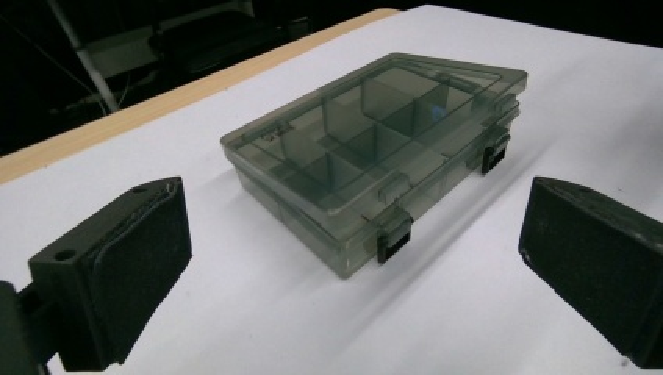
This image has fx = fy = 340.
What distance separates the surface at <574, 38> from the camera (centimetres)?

~43.5 centimetres.

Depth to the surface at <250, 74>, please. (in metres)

~0.483 metres.

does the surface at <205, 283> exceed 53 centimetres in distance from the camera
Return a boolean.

False

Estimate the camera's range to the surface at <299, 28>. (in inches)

~78.0 inches.

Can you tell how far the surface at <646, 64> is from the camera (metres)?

~0.372 metres.

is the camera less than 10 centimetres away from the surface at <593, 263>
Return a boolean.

True

